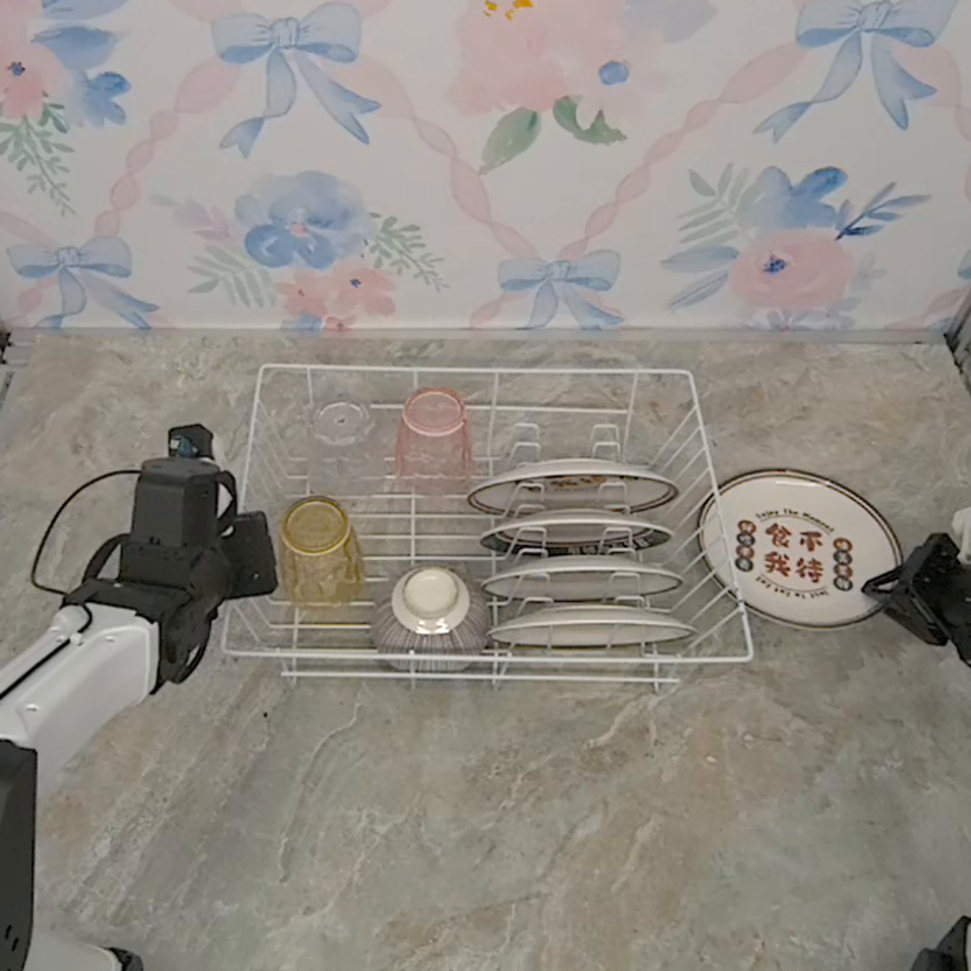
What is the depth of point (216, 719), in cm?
92.8
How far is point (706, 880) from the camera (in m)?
0.841
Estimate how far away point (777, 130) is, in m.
1.058
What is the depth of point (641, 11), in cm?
95.7
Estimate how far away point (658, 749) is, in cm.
91.4
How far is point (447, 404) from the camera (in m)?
1.029
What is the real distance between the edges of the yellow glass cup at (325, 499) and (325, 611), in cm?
10.3
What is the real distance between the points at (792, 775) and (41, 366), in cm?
91.6
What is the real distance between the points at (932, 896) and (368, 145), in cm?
86.3
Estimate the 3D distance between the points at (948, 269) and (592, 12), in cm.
55.8
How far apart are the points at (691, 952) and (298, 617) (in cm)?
43.9
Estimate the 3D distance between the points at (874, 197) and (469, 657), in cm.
68.0
